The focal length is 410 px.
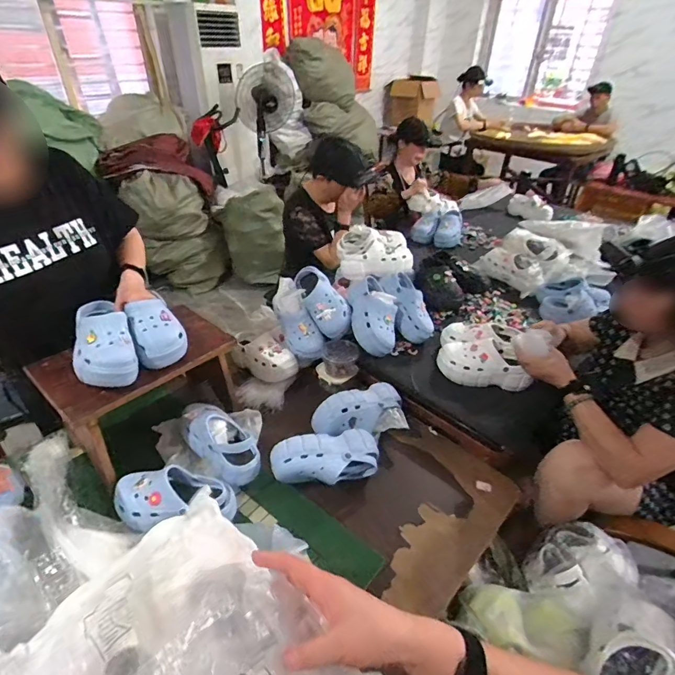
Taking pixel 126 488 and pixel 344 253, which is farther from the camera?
pixel 344 253

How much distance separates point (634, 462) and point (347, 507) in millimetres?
663

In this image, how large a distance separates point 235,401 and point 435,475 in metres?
0.584

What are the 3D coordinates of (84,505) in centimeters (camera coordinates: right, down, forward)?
(-60.9, 40.5, 98.7)

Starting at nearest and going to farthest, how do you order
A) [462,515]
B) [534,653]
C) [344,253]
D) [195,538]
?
[195,538] < [534,653] < [462,515] < [344,253]

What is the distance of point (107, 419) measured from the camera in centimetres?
121.6

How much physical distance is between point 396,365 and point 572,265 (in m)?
1.053

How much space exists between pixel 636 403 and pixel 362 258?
3.041ft

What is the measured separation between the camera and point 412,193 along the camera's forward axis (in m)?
2.541

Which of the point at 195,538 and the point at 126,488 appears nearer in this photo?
the point at 195,538

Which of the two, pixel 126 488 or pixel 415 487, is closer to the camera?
pixel 126 488

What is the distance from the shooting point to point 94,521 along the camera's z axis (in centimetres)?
87.8

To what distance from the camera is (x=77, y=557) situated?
78.7 cm

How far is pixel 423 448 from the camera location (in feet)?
3.779

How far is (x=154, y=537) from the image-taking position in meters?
0.483

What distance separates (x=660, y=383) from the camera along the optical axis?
38.47 inches

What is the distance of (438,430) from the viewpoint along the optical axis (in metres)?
1.201

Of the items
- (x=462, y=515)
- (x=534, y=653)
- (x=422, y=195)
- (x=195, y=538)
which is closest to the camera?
(x=195, y=538)

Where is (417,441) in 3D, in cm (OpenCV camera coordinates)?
(22.7, 29.7, 116.9)

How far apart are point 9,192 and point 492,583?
1362mm

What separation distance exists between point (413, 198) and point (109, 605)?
2522 millimetres

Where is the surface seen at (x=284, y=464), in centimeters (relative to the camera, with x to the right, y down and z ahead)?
(-12.3, 29.9, 96.3)

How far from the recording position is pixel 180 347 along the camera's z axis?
0.971 m
